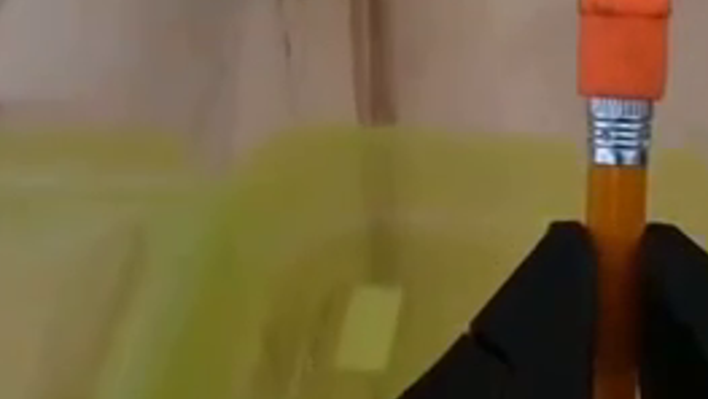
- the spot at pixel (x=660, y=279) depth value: 9 centimeters
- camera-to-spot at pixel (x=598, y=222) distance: 10 centimeters
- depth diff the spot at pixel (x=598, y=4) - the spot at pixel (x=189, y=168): -20 centimeters
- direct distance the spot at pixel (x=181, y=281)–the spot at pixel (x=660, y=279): 20 centimeters
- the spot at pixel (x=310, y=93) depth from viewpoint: 31 centimeters
